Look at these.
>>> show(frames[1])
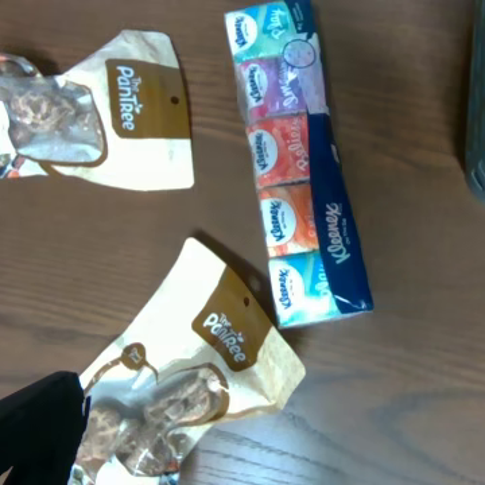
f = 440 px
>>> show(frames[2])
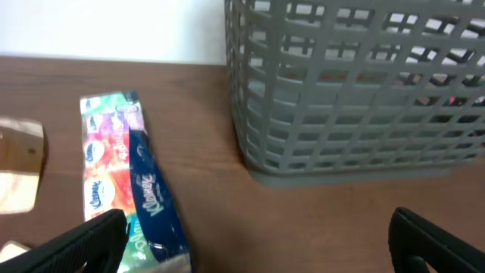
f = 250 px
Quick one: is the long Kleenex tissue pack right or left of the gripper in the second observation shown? left
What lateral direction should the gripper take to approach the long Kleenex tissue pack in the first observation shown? right
